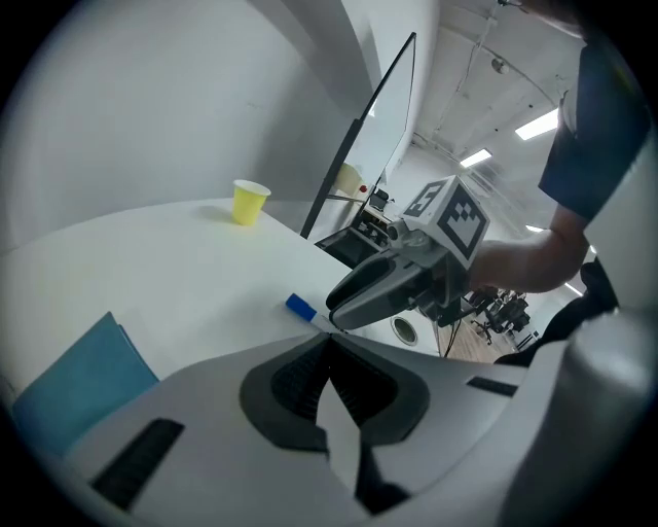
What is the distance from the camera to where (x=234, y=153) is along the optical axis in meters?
0.427

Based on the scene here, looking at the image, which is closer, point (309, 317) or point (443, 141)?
point (309, 317)

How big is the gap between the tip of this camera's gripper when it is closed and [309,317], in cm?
7.7

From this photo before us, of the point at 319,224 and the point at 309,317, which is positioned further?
the point at 319,224

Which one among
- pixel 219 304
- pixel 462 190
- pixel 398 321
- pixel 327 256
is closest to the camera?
pixel 462 190

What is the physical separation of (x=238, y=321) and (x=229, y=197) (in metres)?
0.575

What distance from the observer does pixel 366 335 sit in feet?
0.666

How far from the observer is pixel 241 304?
159mm

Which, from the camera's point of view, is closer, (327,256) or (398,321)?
(398,321)

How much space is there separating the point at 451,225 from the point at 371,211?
81.15 inches

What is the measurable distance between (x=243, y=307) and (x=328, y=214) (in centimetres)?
168.8

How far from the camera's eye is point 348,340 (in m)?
0.098

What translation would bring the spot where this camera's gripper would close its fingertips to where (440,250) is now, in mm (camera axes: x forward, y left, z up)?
(12, -94, 62)

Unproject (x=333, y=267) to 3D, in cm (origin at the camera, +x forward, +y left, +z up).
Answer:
(31.7, -1.2, -1.4)

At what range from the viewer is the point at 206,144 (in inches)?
12.66

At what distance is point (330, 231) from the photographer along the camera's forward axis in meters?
2.263

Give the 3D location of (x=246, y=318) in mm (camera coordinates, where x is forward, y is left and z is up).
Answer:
(148, 86, -62)

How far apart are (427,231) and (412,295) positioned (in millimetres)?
61

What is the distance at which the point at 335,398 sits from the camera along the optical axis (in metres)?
0.118

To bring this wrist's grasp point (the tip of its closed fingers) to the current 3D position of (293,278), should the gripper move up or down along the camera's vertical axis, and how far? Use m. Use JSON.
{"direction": "up", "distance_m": 0.026}

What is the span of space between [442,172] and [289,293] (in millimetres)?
4993

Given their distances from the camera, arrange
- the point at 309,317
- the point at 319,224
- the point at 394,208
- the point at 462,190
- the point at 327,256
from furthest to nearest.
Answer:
the point at 394,208 > the point at 319,224 > the point at 327,256 > the point at 309,317 > the point at 462,190

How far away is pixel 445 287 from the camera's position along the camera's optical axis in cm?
12.7

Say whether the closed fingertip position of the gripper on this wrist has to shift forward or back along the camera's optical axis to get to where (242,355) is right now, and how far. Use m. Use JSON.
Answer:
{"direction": "back", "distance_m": 0.042}

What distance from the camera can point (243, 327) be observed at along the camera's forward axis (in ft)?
0.455

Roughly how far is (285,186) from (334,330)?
82.5cm

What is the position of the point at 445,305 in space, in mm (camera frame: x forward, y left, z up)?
(129, -116, -44)
